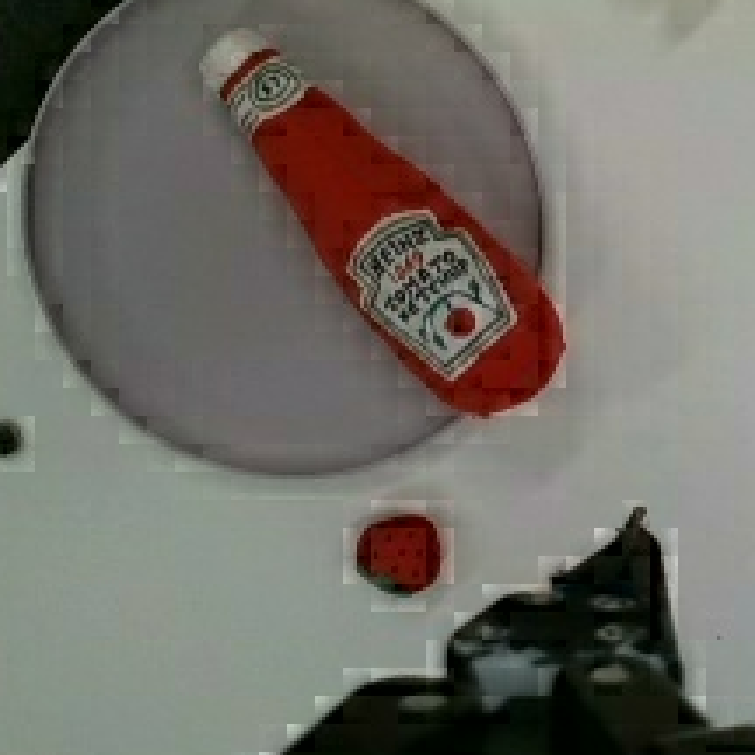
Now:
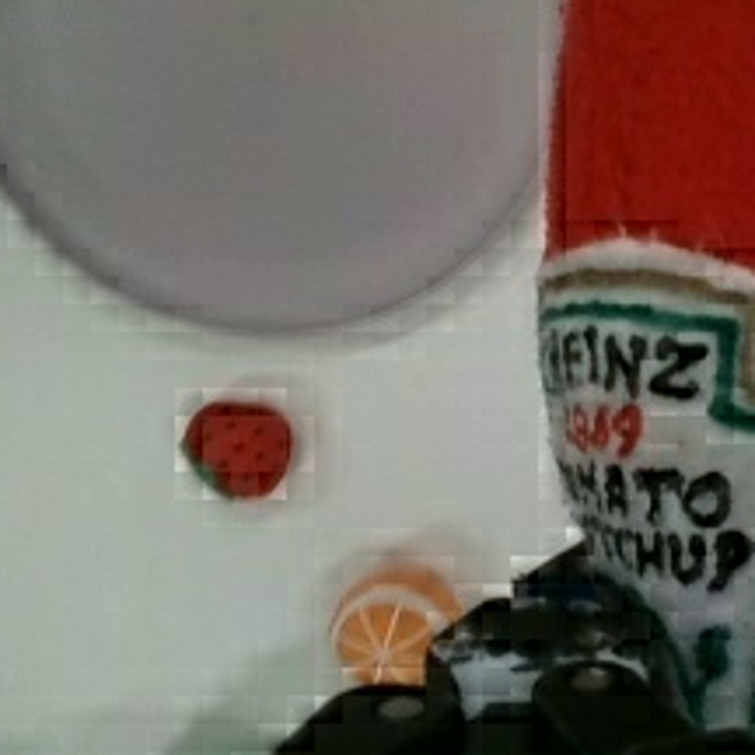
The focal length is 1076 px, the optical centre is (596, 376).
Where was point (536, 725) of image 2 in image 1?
on the gripper
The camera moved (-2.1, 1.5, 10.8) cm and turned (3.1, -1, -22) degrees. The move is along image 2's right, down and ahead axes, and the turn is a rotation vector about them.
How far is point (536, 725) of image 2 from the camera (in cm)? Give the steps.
Match in image 1: it moves with the camera, so can't triangulate
Estimated depth ≈ 11.0 cm
